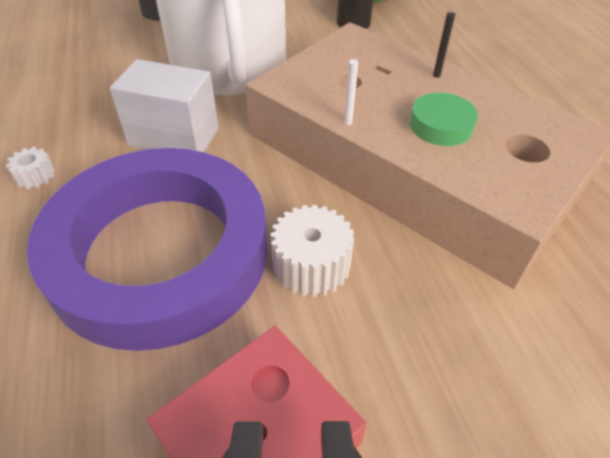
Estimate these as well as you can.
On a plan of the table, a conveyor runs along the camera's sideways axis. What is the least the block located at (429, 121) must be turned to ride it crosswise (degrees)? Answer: about 50 degrees
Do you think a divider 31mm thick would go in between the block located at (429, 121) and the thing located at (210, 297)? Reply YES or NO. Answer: YES
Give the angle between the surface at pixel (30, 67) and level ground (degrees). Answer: about 0 degrees
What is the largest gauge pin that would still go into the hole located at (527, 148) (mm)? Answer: about 23mm
